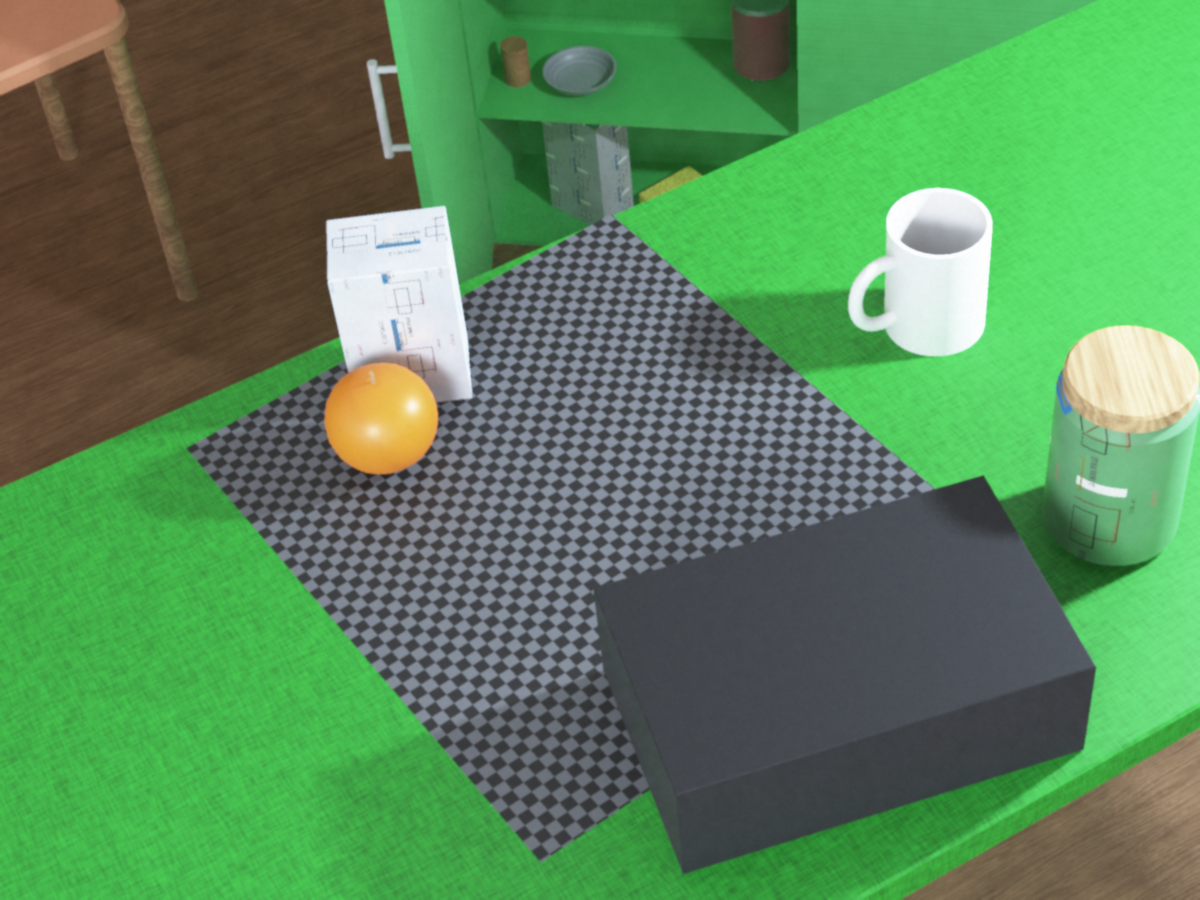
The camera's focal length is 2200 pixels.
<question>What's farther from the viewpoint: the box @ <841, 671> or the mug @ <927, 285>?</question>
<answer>The mug.</answer>
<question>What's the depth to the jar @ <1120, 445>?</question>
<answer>About 1.35 m.</answer>
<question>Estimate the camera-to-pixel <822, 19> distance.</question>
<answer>About 2.62 m.</answer>
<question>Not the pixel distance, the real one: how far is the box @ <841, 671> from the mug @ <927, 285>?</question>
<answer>About 0.35 m.</answer>
